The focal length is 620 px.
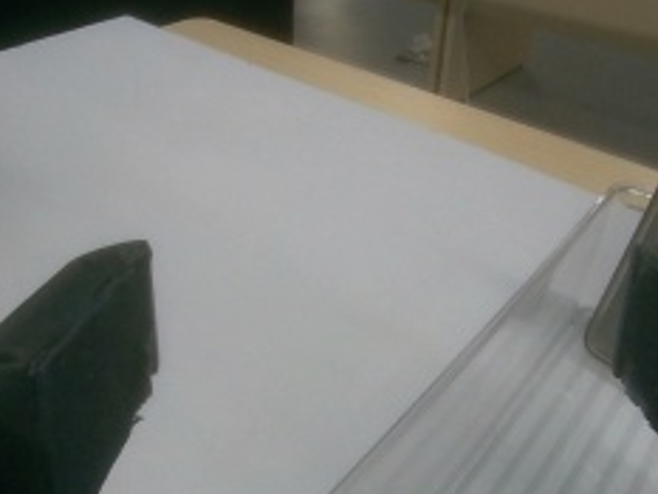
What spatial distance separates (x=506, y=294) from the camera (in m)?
0.323

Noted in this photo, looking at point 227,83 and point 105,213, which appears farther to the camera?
point 227,83

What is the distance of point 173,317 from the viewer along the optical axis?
306 mm

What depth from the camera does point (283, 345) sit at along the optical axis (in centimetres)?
29.3

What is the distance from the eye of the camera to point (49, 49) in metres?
0.572

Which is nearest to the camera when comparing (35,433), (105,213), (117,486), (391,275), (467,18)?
(35,433)

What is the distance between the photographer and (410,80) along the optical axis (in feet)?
7.002

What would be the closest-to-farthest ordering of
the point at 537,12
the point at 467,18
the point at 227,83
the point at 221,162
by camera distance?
the point at 221,162 < the point at 227,83 < the point at 537,12 < the point at 467,18

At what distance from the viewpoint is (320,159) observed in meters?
0.427

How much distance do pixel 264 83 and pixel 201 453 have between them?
1.160ft

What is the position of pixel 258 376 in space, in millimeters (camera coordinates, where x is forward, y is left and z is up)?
(278, 32, -58)

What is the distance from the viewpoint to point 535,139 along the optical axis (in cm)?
49.5

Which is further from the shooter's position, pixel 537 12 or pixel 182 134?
pixel 537 12

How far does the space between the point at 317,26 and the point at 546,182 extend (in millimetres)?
2362

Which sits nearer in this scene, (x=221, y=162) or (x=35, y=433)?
(x=35, y=433)

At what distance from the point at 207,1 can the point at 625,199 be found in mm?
1345

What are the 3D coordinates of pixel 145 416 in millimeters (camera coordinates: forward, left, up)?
(261, 77, -72)

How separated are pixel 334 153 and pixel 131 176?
13.9 cm

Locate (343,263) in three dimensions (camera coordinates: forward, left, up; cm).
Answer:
(34.0, -0.8, -0.9)

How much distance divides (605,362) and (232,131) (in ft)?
0.986

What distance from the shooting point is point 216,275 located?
0.331m

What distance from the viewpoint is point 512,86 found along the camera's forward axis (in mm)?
2137

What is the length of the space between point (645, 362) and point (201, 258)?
0.277 metres
